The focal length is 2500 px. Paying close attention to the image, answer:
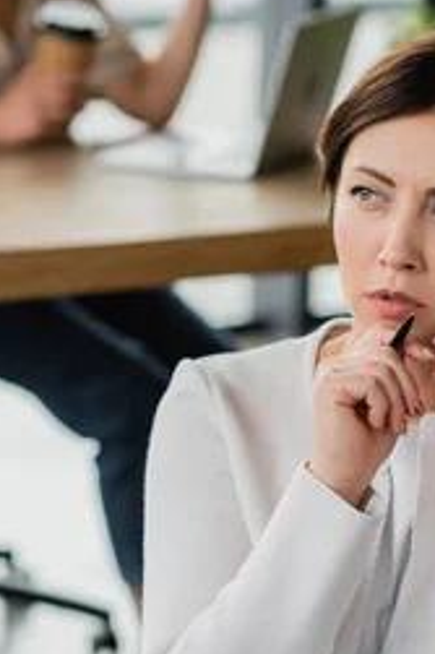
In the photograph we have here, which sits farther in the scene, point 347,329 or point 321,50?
point 321,50

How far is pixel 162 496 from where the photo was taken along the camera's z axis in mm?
1957

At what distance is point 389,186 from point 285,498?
0.29 metres

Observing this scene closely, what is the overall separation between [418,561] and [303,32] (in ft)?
5.60

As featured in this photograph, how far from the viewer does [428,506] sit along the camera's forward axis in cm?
200

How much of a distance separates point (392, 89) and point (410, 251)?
0.43 feet

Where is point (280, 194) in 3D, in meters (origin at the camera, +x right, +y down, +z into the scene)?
(0.09, -0.19, 3.54)

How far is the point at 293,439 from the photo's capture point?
79.2 inches

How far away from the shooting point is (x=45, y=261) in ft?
10.1

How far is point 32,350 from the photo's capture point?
3.77 m

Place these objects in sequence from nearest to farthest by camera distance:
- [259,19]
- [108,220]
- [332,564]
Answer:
[332,564] < [108,220] < [259,19]

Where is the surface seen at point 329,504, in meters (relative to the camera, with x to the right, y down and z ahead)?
(0.08, 0.13, 1.86)

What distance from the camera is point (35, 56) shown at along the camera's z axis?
12.8 feet

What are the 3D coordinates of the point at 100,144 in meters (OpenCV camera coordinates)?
(-0.18, -0.28, 3.86)

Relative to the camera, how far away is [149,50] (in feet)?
20.2

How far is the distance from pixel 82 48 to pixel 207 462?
1.80 metres

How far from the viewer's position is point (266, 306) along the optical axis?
6.25m

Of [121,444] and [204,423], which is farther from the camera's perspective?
[121,444]

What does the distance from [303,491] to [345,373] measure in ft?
0.32

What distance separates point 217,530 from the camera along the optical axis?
195cm

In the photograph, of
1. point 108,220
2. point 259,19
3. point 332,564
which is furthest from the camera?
point 259,19

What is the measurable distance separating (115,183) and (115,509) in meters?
0.54

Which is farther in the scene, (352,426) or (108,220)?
(108,220)
